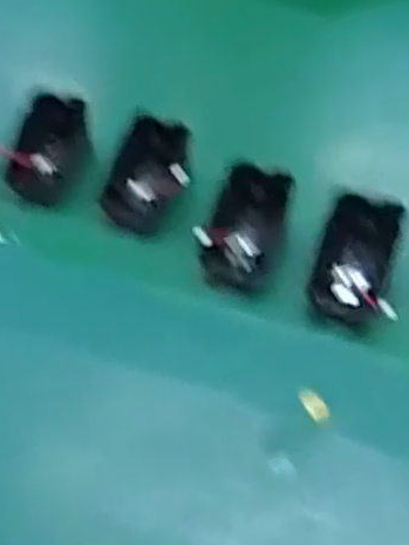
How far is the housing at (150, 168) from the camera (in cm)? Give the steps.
Opposite edges: (179, 123), (129, 232)
Real span: about 7.5 cm
Span in pixels = sqrt((179 - 129)^2 + (232 - 123)^2) = 120 px
Focal length: about 880 px
Distance = focal length * real span / span in pixels = 880 * 7.5 / 120 = 55.0 cm
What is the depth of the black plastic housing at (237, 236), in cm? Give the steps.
Opposite edges: (259, 166), (222, 287)
Real span: about 7.4 cm
Span in pixels = sqrt((259 - 222)^2 + (287 - 166)^2) = 127 px
Distance = focal length * real span / span in pixels = 880 * 7.4 / 127 = 51.3 cm
